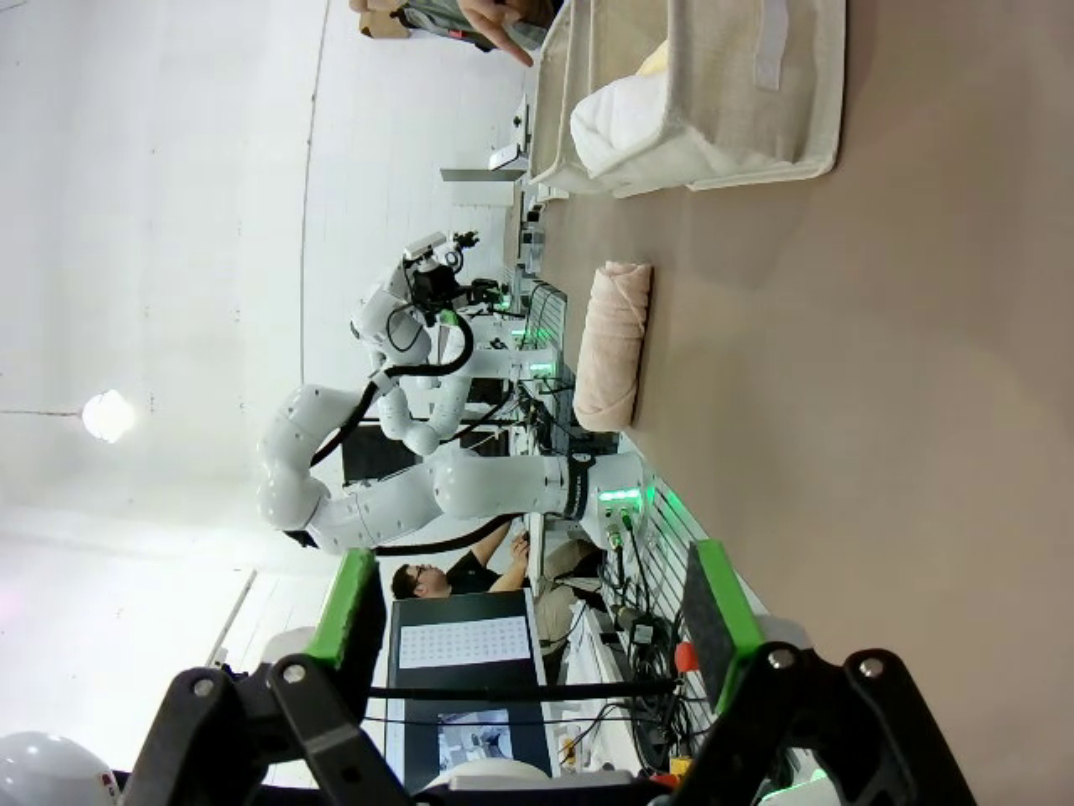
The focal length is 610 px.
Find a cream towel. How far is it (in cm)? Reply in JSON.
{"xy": [611, 343], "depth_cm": 73.6}
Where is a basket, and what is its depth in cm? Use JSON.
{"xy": [724, 103], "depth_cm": 33.6}
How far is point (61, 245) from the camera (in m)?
3.822
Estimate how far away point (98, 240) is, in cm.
394.2
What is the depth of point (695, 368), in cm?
60.2
